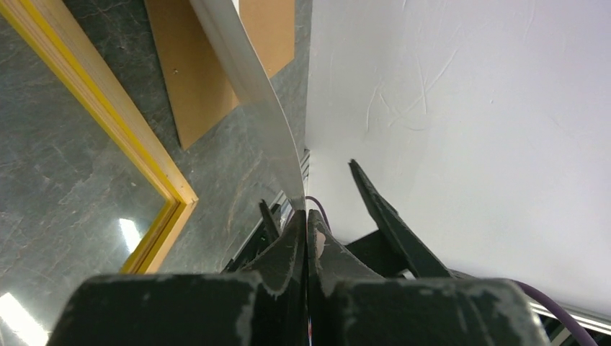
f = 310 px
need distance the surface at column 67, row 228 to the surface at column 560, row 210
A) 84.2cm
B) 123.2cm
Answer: A
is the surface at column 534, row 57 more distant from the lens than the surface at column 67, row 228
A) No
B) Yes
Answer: B
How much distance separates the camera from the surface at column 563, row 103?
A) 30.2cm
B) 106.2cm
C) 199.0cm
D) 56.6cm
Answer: D
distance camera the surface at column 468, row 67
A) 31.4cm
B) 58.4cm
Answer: B
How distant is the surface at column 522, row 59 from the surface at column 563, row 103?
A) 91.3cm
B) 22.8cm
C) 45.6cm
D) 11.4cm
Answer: D
